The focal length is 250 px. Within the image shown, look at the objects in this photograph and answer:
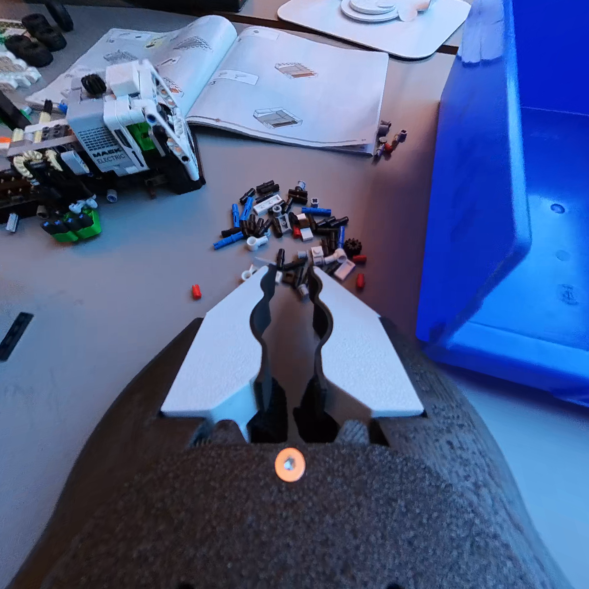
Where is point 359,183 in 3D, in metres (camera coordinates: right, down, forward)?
(0.056, -0.097, 0.215)

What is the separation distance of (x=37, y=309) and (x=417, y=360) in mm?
243

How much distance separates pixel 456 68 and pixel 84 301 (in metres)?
0.346

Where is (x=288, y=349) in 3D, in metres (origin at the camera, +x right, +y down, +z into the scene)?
(-0.004, 0.036, 0.160)

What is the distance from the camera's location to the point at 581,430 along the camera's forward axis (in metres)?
0.135

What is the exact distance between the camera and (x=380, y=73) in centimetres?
27.6

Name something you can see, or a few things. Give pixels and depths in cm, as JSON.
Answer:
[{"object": "truck model", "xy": [127, 128], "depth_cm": 17.2}]

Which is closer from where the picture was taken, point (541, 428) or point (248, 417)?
point (248, 417)

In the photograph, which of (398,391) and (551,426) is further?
(551,426)

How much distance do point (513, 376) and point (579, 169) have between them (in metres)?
0.221

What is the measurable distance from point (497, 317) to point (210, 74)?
0.364 meters

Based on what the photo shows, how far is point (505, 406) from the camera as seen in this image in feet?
0.465

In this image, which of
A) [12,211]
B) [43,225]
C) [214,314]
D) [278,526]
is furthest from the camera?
[12,211]

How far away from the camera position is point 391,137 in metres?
0.237

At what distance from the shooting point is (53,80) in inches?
11.74

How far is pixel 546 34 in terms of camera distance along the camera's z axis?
20.1cm

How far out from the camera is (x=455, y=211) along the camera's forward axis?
131 millimetres

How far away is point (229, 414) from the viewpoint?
6.5cm
